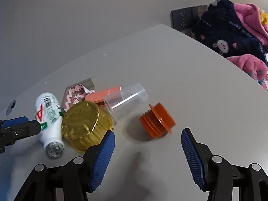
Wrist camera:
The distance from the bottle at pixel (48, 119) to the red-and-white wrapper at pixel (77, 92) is 3 inches.
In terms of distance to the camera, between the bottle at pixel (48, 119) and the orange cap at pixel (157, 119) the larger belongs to the bottle.
